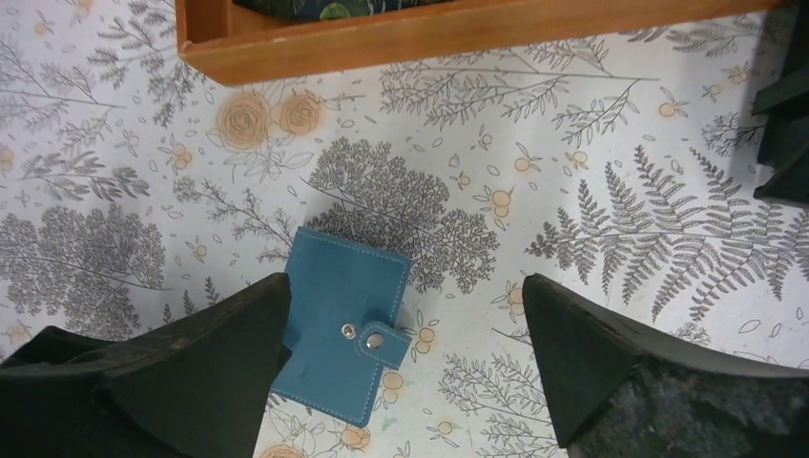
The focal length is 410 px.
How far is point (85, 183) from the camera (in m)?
0.294
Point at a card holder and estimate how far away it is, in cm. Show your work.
Position in the image: (343, 341)
Endpoints: (317, 409), (365, 245)
Size in the image = √((365 - 317)² + (409 - 245)²) = 171 px
Actual size ≈ 10.3 cm
Depth = focal length × actual size / size in the image = 410 × 10.3 / 171 = 24.7 cm
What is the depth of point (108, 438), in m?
0.062
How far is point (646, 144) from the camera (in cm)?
23.9
